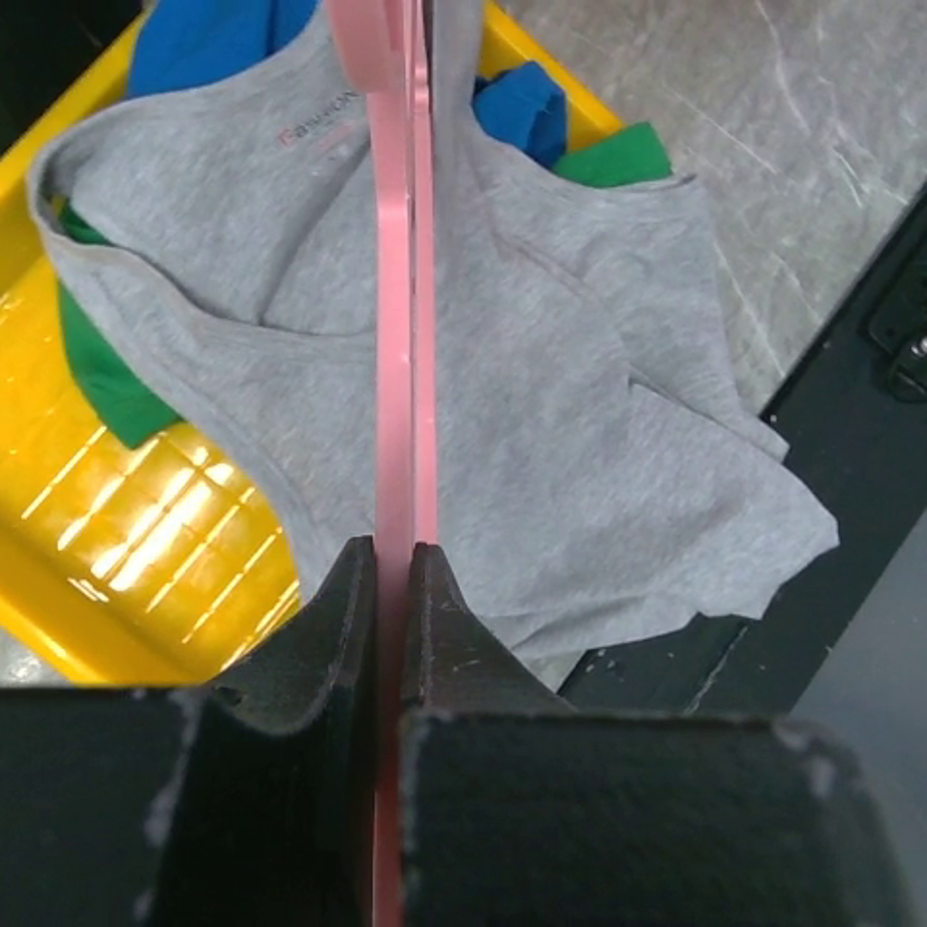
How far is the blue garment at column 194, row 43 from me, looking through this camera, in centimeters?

32 cm

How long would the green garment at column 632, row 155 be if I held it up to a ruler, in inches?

2 in

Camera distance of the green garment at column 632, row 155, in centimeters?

36 cm

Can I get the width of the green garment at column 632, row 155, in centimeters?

2 cm

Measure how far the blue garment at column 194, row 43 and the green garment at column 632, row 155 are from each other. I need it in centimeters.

20 cm

